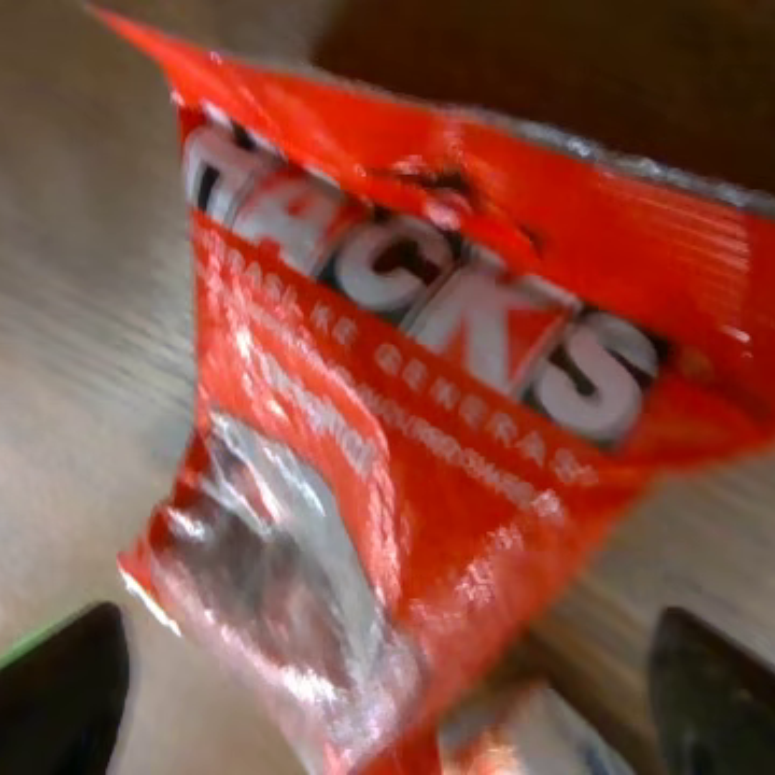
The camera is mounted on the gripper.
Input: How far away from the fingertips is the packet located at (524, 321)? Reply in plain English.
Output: Measured at the fingertips, my distance to the packet located at (524, 321) is 4.8 cm.
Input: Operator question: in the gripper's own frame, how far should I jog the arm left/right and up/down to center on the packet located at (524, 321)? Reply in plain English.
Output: The sideways and vertical offset from the gripper's axis to the packet located at (524, 321) is 1.9 cm right and 3.8 cm up.
